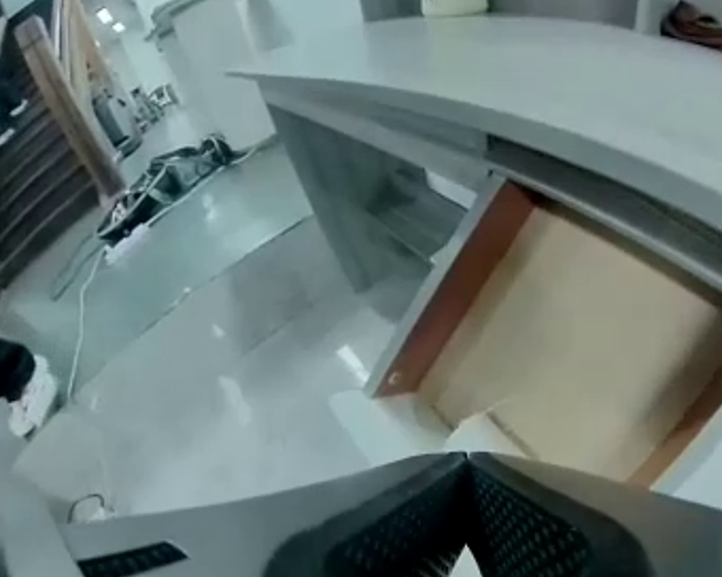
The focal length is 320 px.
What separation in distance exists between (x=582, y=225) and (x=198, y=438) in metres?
1.233

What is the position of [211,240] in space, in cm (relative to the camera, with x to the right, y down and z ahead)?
(-61.5, -18.8, 135.6)

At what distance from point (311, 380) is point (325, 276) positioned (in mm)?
380

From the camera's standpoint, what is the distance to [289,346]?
1.151 metres

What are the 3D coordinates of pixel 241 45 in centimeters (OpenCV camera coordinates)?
(-77.8, -134.3, 166.7)

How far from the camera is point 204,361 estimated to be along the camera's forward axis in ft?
3.890

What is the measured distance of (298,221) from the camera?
1.186 meters

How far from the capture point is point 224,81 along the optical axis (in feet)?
5.757

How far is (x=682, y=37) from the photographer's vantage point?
9.06 inches

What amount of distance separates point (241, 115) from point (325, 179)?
1.309 metres

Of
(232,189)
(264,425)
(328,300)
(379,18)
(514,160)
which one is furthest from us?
(232,189)

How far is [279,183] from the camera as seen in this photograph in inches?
58.96

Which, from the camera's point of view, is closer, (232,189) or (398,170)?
(398,170)

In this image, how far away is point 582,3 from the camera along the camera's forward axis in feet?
1.303

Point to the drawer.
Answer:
[587,346]

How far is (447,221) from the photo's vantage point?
96.9cm

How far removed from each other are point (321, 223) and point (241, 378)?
1.931ft
